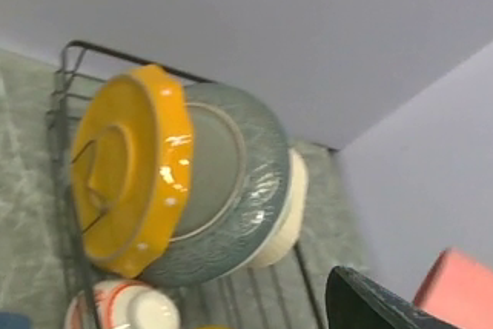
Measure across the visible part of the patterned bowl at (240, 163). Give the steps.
True size ≈ 18.6 cm
Edges: (201, 282), (248, 94)
Size in the image = √((248 − 201)² + (282 − 94)²) = 194 px
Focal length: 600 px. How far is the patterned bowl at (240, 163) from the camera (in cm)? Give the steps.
Distance from the camera = focal length × true size / size in the image = 600 × 18.6 / 194 = 57.5 cm
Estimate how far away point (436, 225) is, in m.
0.87
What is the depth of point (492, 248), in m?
0.80
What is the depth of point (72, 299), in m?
0.58
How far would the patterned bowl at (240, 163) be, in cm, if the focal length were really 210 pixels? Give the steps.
Distance from the camera = focal length × true size / size in the image = 210 × 18.6 / 194 = 20.1 cm
